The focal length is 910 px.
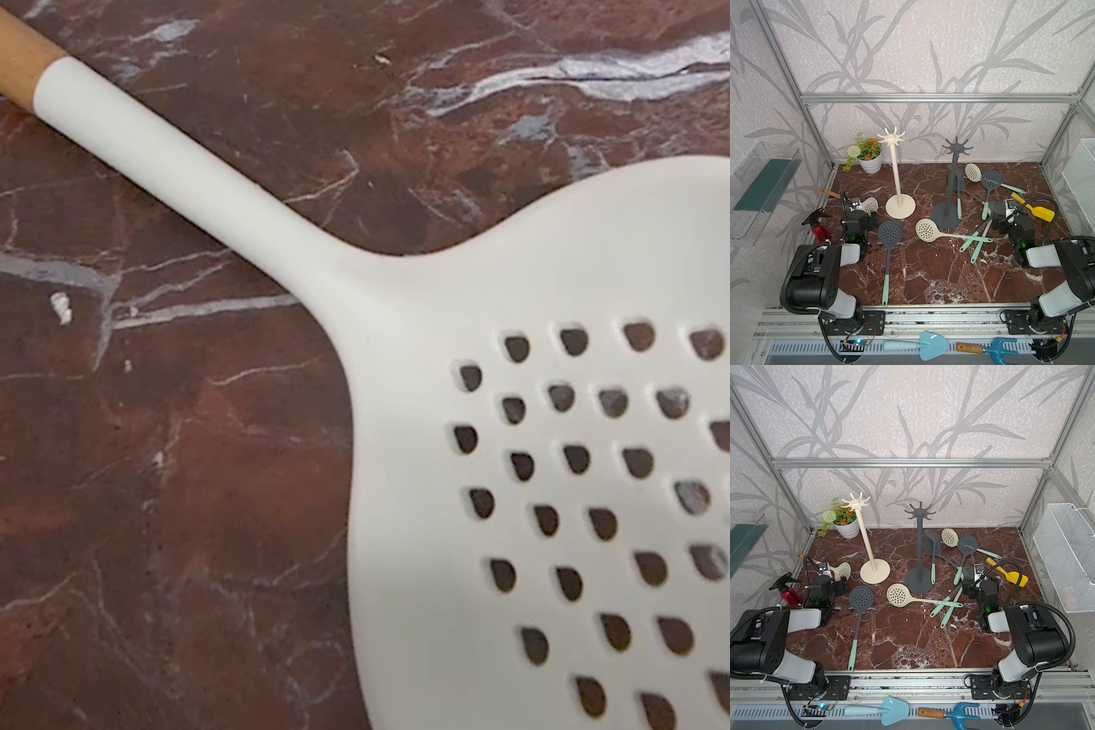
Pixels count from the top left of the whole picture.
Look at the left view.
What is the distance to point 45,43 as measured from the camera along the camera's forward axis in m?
0.23

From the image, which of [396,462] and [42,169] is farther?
[42,169]

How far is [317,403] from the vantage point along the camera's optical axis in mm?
199

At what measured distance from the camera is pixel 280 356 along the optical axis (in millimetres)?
205

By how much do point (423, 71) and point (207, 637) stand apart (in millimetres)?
146

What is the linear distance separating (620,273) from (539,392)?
28 mm

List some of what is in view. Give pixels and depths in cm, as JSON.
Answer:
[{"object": "white skimmer", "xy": [511, 294], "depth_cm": 18.1}]

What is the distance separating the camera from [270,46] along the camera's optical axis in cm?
25.2

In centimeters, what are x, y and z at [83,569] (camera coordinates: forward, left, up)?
(18.4, 5.4, -3.5)

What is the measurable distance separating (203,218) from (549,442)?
0.09 metres

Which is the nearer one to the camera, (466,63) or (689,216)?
(689,216)

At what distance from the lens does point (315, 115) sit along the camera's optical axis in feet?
0.78

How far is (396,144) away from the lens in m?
0.23

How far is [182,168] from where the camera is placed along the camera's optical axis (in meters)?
0.22

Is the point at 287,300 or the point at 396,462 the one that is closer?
the point at 396,462

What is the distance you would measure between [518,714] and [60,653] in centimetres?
8.3

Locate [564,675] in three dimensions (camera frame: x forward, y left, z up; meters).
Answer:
(0.160, -0.033, -0.047)

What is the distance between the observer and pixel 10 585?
184 mm
